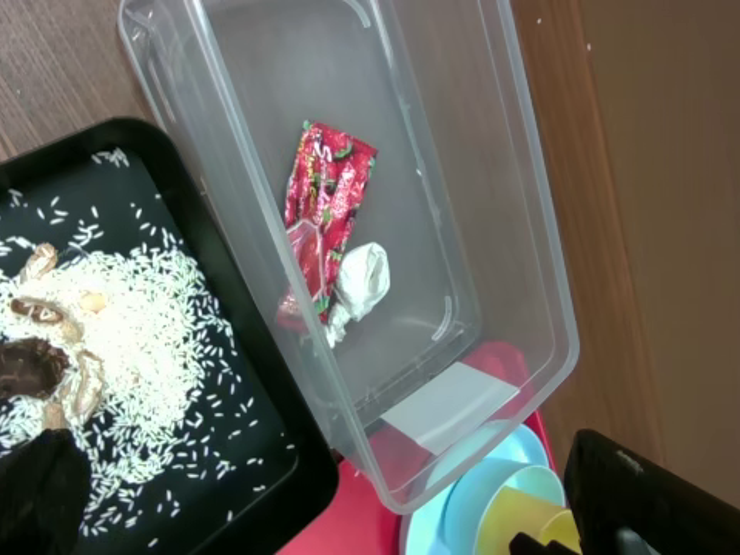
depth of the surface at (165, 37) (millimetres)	240
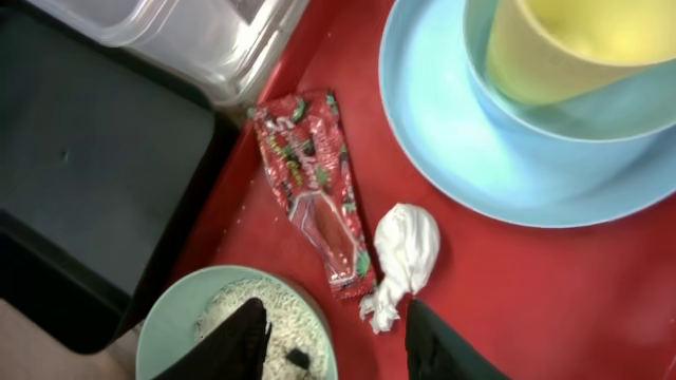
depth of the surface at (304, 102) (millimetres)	228
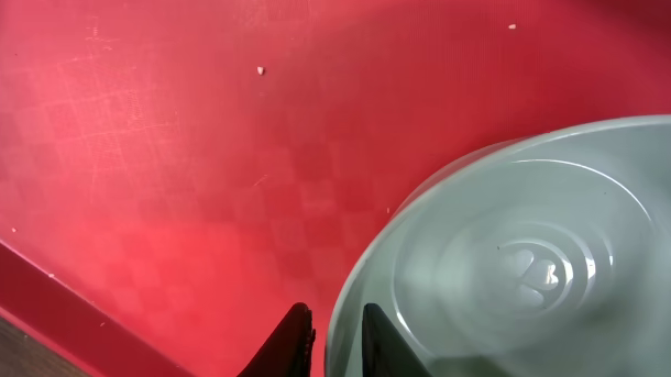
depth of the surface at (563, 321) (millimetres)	113
